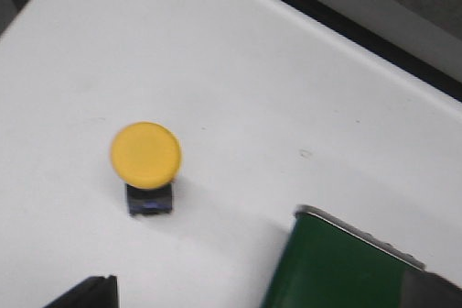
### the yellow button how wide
0.037 meters

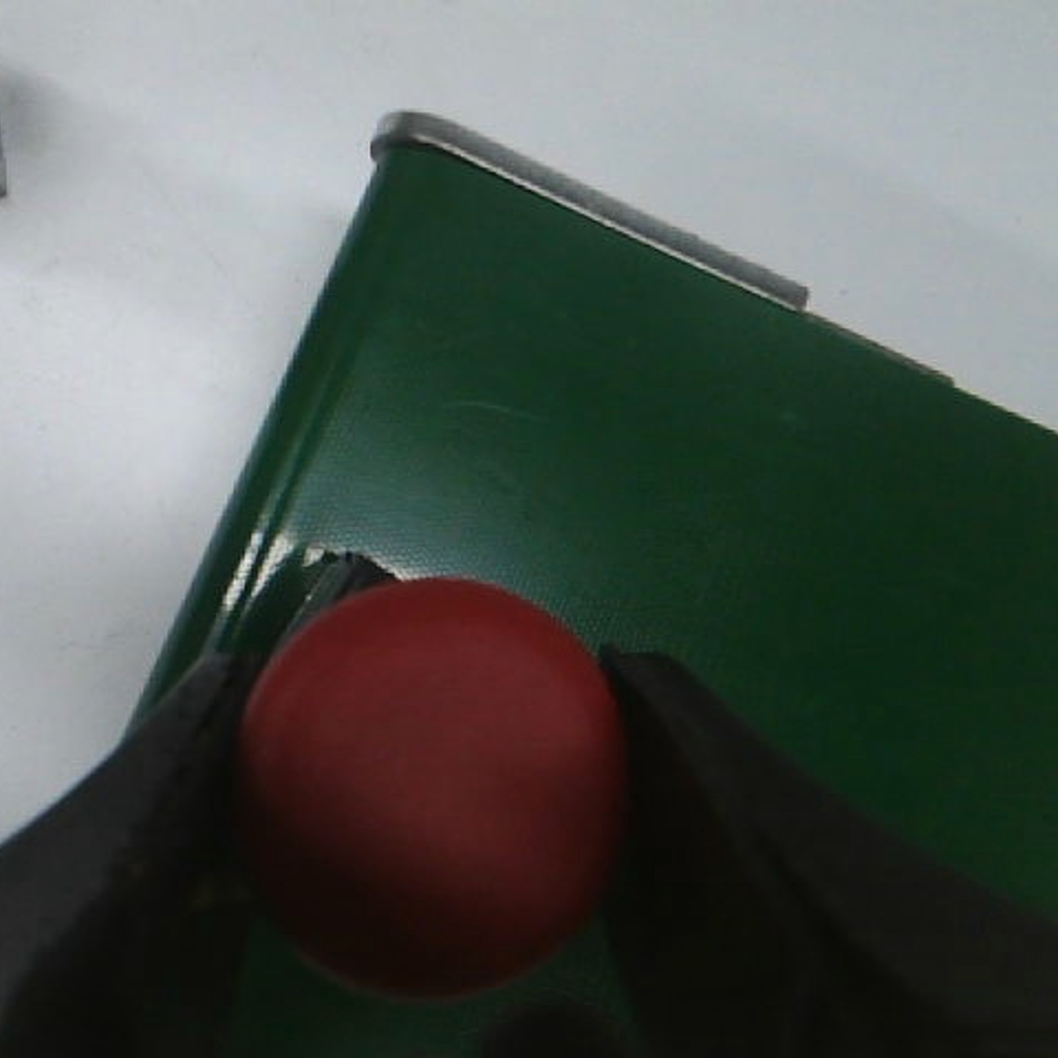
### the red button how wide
0.038 meters

